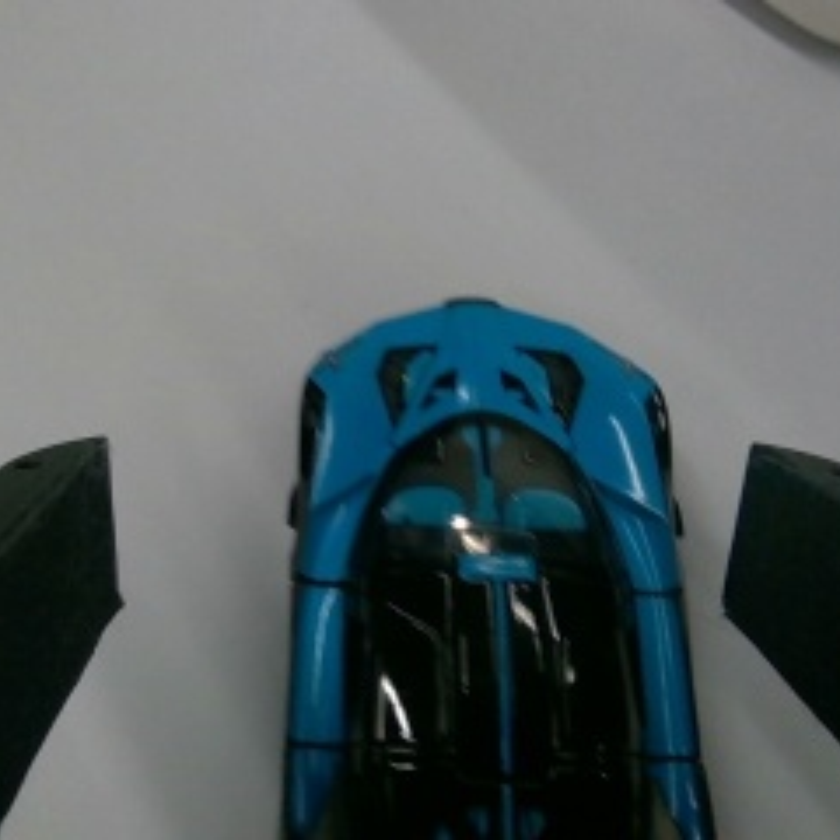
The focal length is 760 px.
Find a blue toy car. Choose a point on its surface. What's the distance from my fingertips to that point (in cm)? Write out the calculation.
Where the fingertips would meet: at (405, 464), depth ≈ 11.2 cm
Blue toy car: at (491, 715), depth ≈ 11.1 cm
Forward = object depth - fingertip depth = 11.1 - 11.2 = -0.1 cm
Right of the fingertips ≈ 1.3 cm
Down from the fingertips ≈ 3.7 cm
Straight-line distance = √(forward² + right² + down²) = √((-0.1)² + 1.3² + 3.7²) = 3.9 cm
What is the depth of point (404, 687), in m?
0.115
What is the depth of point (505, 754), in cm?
10.9
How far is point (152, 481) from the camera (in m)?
0.159
